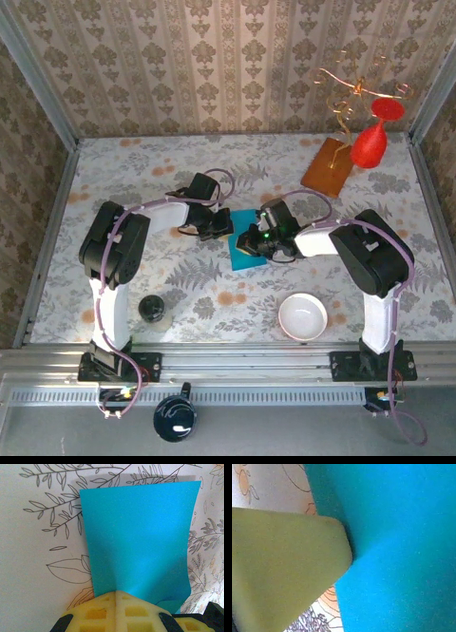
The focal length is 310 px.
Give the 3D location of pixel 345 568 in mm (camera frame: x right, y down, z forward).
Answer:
(1, 6, 92)

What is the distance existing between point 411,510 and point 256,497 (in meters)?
0.099

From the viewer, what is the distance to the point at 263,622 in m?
0.072

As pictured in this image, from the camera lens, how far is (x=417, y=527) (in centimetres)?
7.2

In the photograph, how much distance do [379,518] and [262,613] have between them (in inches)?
1.45

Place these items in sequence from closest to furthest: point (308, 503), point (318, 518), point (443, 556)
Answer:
point (443, 556) → point (318, 518) → point (308, 503)

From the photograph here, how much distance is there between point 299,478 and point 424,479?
0.191 feet

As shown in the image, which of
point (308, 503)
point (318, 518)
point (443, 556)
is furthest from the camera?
point (308, 503)

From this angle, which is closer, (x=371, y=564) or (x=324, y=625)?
(x=371, y=564)

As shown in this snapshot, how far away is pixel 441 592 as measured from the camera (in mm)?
68

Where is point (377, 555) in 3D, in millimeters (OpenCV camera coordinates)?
(9, 2, 85)

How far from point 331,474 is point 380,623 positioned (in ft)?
0.152

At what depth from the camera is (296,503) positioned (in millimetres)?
121

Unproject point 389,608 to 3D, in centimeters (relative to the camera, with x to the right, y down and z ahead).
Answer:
(1.3, 1.7, 8.5)

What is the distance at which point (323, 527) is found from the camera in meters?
0.087

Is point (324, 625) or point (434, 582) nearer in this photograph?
point (434, 582)

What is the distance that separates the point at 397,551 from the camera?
0.256ft

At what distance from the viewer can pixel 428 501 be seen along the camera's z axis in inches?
2.66

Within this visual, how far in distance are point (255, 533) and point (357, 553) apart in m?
0.031

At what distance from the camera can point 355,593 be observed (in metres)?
0.098

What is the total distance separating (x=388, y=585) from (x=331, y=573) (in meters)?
0.016

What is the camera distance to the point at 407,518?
7.4 cm
